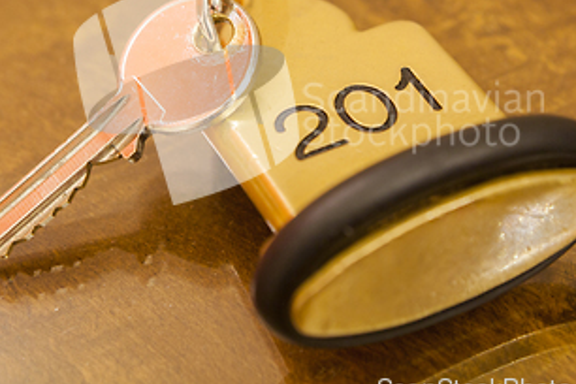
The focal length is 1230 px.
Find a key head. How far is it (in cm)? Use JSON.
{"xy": [189, 68], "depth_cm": 19.5}
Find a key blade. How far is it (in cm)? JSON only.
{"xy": [57, 179], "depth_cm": 19.4}
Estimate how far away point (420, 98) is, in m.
0.187
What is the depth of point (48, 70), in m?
0.226
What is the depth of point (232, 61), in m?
0.194
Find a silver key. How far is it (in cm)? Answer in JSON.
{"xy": [130, 117], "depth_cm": 19.2}
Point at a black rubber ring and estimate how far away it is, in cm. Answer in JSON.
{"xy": [411, 194], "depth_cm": 16.3}
